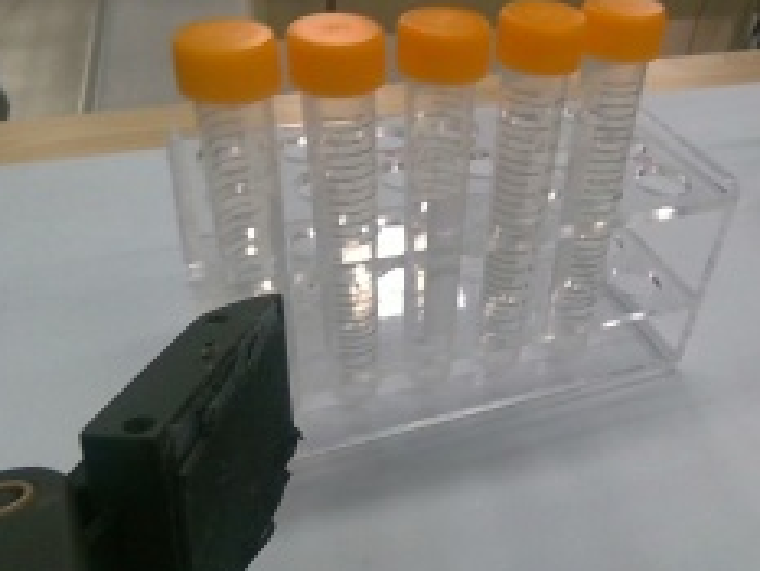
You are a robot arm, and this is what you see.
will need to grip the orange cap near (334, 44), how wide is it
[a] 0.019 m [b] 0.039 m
[a] 0.019 m
